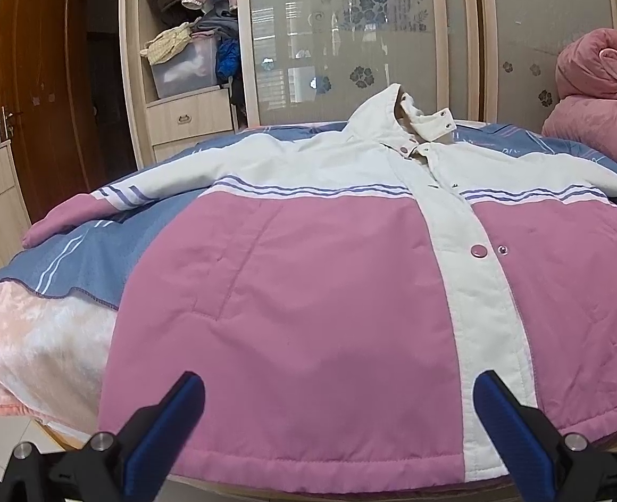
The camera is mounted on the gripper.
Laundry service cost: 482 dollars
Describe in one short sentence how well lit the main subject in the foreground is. The foreground is evenly lit and clearly visible.
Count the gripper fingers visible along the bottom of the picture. Two fingers
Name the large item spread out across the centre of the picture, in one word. Jacket
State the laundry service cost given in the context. 482 dollars
how far away is the blue blanket at [86, 260] from the camera in this shot
(Unit: centimeters) A rough figure will do. Use a full sentence. Looking through the camera, the blue blanket at [86, 260] is about 29 cm away.
